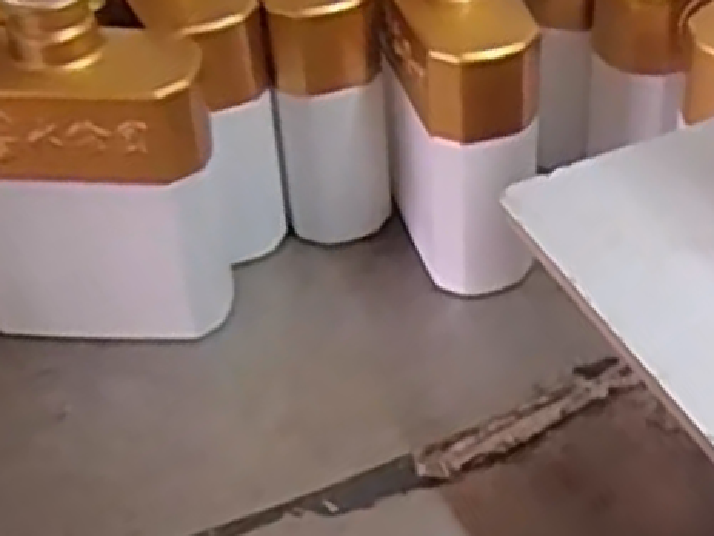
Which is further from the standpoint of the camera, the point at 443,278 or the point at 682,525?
the point at 443,278

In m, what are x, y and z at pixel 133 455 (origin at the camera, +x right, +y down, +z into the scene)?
(-0.094, 0.079, 0.511)

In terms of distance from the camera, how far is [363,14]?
52.1 cm

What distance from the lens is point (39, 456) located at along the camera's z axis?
512mm

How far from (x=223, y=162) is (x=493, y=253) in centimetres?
13.2

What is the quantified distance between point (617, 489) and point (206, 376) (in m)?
0.19

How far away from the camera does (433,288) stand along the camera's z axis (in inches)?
22.41

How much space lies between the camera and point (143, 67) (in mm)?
496

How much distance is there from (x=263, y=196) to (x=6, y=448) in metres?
0.16

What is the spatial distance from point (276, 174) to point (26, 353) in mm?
141

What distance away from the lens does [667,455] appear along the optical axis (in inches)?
19.07

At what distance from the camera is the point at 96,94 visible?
48.3 cm

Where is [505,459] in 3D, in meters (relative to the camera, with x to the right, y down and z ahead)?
(0.062, 0.080, 0.487)

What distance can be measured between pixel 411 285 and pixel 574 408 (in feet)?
0.36

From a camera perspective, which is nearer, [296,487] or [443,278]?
[296,487]

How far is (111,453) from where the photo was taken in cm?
51.2

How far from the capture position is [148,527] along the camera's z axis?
476mm

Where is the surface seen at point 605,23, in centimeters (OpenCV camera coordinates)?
(11.5, -11.3, 54.0)

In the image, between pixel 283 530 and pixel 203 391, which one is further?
pixel 203 391

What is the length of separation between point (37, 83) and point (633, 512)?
296mm

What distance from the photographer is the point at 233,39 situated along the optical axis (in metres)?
0.52
